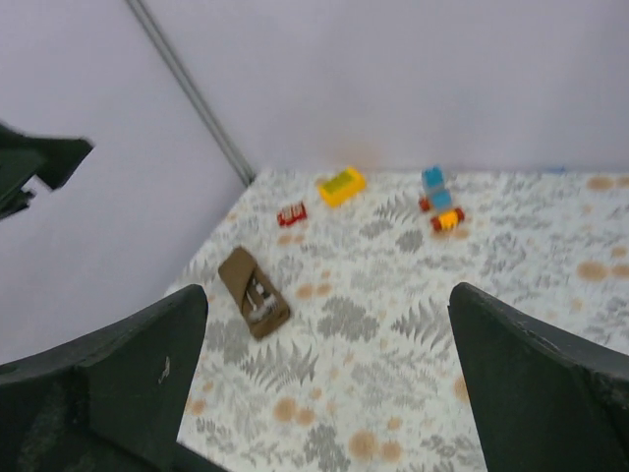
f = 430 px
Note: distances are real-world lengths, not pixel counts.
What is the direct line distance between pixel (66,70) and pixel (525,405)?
roughly 1006 millimetres
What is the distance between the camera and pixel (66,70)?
roughly 857 millimetres
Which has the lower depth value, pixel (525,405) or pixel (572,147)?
pixel (525,405)
